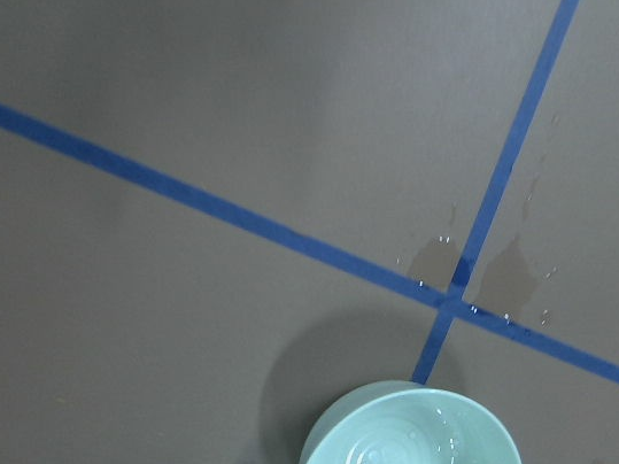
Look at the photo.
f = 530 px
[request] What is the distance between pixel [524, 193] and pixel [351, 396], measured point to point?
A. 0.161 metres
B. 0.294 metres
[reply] A
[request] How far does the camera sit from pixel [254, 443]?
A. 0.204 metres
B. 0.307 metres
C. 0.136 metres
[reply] B
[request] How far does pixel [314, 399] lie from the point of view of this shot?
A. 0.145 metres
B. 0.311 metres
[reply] B
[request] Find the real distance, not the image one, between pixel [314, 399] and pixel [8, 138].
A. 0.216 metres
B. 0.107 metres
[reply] A
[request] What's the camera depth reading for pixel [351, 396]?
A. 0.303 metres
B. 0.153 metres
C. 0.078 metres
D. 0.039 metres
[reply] A
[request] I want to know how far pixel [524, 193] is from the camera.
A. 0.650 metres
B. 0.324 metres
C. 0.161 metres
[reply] B
